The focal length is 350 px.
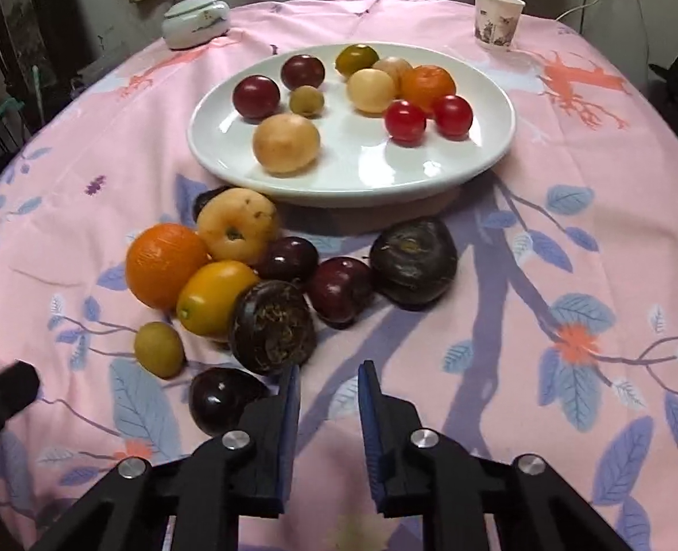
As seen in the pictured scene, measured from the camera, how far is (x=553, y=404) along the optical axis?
134mm

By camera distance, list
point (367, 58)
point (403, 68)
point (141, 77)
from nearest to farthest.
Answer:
1. point (403, 68)
2. point (367, 58)
3. point (141, 77)

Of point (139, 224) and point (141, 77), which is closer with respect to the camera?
point (139, 224)

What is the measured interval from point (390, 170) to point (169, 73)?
16.68 inches

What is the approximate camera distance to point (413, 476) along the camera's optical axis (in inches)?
2.70

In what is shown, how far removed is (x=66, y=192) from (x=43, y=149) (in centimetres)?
17.6

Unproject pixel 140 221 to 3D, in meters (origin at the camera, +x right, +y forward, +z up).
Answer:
(-0.146, 0.229, 0.041)

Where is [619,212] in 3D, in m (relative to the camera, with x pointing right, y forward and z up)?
(0.200, 0.189, 0.046)

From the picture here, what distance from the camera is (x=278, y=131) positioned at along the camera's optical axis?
213 millimetres

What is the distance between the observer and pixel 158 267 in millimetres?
153

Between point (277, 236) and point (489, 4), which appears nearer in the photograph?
point (277, 236)

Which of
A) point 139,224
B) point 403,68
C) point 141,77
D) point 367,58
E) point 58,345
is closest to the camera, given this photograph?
point 58,345

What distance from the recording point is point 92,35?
1.07 meters

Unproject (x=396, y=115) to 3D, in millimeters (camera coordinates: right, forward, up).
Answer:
(41, 229, 113)

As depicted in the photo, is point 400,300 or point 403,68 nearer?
point 400,300

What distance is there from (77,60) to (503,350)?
1.92 meters

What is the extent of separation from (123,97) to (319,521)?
0.55 m

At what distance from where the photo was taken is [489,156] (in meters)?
0.19

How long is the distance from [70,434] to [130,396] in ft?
0.15

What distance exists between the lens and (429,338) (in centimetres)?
16.3

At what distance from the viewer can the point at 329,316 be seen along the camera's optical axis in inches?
6.35

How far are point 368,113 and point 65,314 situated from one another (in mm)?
279

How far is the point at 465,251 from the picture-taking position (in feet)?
0.63
